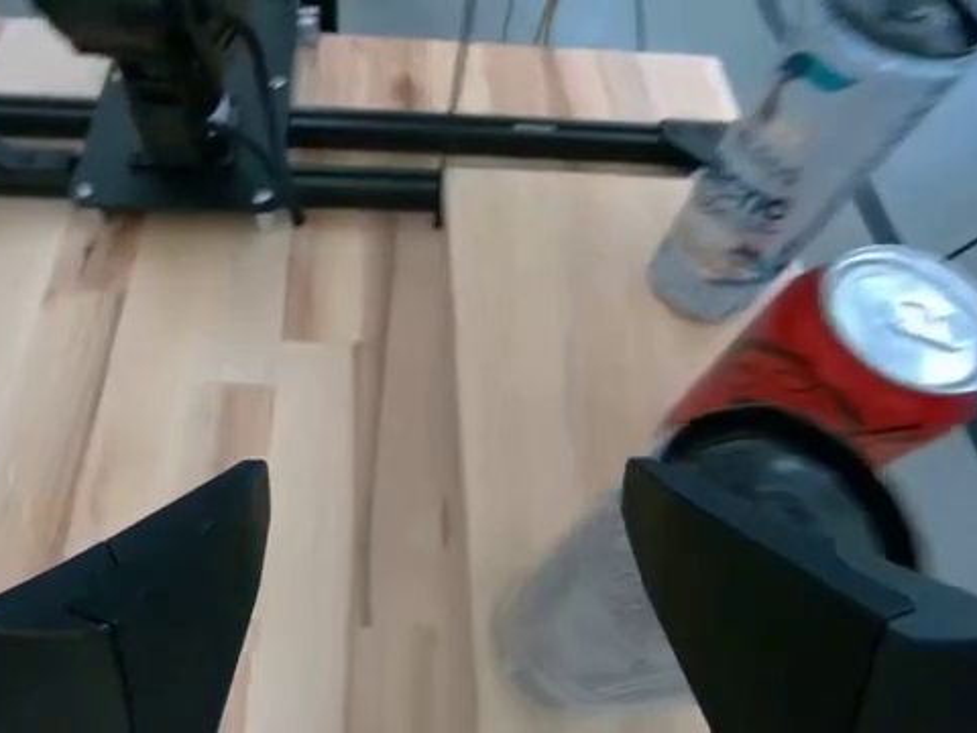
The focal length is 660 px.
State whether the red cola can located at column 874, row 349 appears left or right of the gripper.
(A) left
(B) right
B
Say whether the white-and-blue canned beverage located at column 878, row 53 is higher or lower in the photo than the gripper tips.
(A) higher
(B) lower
A
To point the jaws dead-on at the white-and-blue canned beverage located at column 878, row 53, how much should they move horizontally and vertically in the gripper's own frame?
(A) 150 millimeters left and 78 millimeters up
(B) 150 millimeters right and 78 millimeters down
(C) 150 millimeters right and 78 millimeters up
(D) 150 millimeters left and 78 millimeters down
C
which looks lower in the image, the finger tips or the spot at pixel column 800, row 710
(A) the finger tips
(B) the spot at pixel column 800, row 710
B
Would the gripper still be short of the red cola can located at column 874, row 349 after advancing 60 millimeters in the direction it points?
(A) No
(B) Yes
B
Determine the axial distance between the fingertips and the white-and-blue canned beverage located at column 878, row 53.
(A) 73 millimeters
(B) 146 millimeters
B
